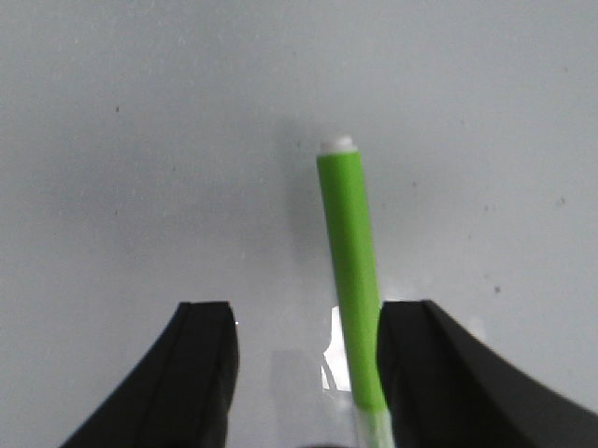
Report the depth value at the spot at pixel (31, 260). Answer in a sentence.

It's roughly 18 centimetres from the lens.

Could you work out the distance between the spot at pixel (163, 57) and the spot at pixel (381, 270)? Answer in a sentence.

That's roughly 12 centimetres.

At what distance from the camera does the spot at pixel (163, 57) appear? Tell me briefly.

17 centimetres or so.

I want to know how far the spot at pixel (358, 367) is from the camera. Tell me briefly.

18 centimetres from the camera.

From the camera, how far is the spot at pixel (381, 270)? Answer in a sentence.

The camera is 18 centimetres from the spot at pixel (381, 270).

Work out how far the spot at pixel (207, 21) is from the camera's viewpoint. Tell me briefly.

About 17 centimetres.

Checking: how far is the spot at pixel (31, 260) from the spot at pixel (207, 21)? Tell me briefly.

Best guess: 11 centimetres.

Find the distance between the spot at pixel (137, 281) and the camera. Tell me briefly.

Somewhere near 18 centimetres.

